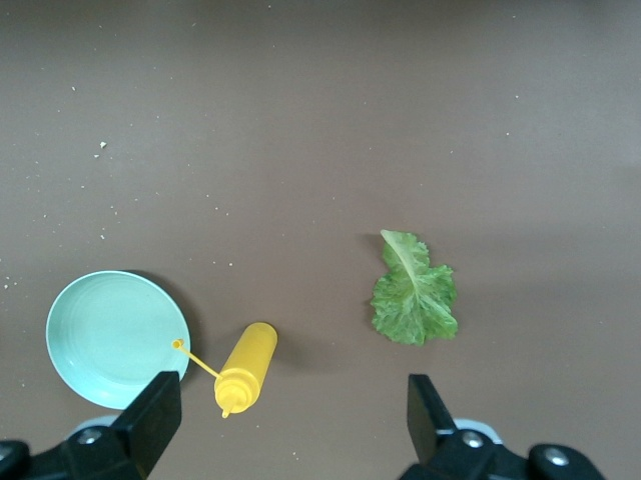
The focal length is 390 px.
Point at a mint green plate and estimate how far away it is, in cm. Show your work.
Pixel: (114, 324)
Edges: (55, 367), (175, 304)
Span in pixels = sqrt((175 - 55)^2 + (367 - 304)^2) = 136 px
True span ≈ 19.0 cm
Distance = focal length * true span / span in pixels = 390 * 19.0 / 136 = 54.5 cm
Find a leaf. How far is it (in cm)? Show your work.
Pixel: (413, 300)
Edges: (411, 343), (422, 242)
Span in pixels = sqrt((422 - 411)^2 + (343 - 242)^2) = 102 px
True span ≈ 13.8 cm
Distance = focal length * true span / span in pixels = 390 * 13.8 / 102 = 52.8 cm
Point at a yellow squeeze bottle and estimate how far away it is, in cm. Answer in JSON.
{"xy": [241, 377], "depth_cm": 39.3}
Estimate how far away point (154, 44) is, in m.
0.48
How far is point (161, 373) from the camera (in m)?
0.14
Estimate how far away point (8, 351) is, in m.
0.56
